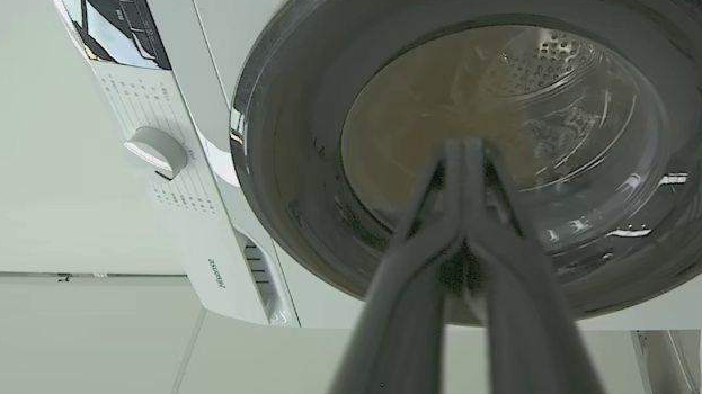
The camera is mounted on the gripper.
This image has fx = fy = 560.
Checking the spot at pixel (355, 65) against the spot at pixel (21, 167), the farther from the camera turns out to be the spot at pixel (21, 167).
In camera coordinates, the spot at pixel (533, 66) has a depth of 47.6 cm.
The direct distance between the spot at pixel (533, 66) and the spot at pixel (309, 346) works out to 106.0 cm.
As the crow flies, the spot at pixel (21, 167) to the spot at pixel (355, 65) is 118.2 cm.
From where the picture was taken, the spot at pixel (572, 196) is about 59.0 cm away.
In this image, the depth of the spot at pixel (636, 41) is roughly 38.2 cm.
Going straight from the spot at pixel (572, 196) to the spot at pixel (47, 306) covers 142.4 cm.
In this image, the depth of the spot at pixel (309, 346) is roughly 139.6 cm.
